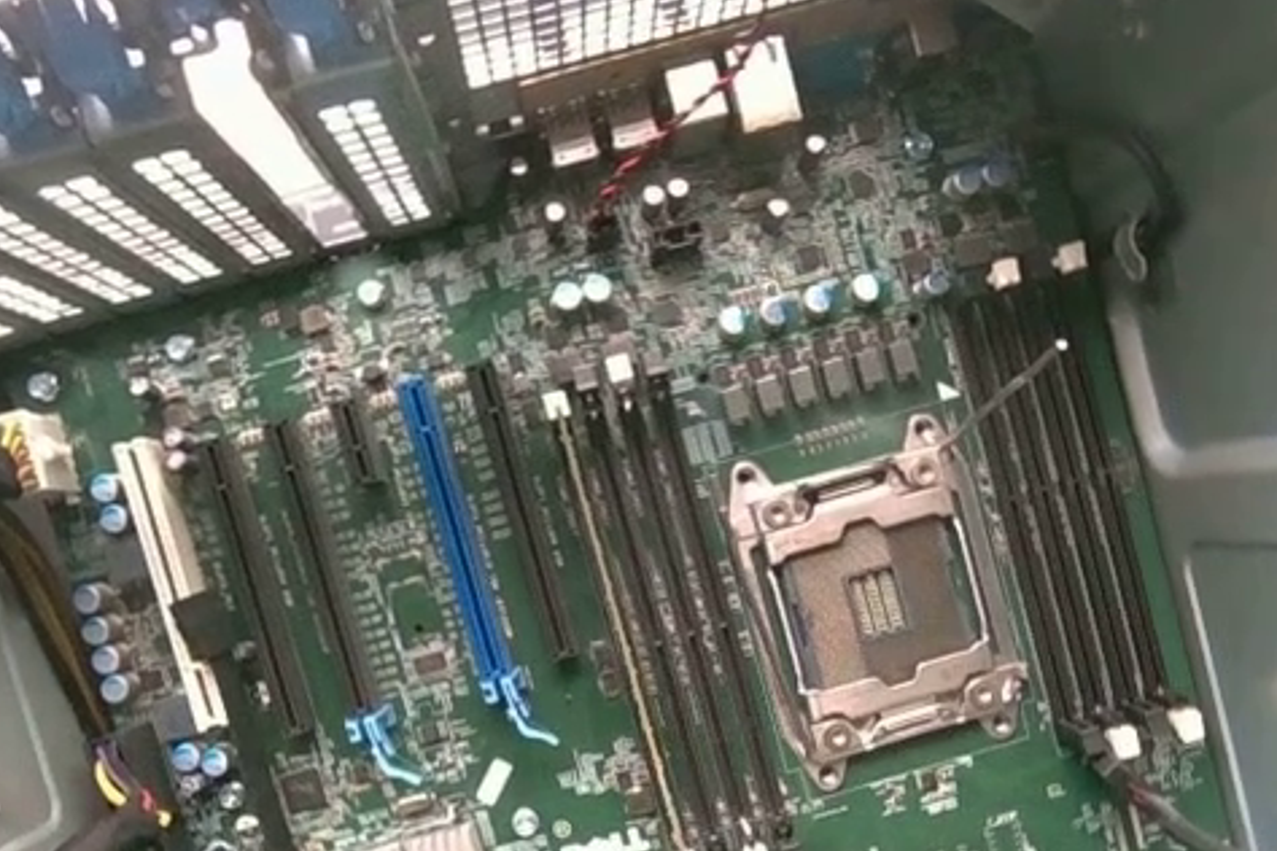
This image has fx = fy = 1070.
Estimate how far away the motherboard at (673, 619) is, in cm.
32.6
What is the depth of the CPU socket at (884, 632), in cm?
32.8
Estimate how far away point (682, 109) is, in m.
0.291
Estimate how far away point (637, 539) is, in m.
0.320
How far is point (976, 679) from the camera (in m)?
0.325
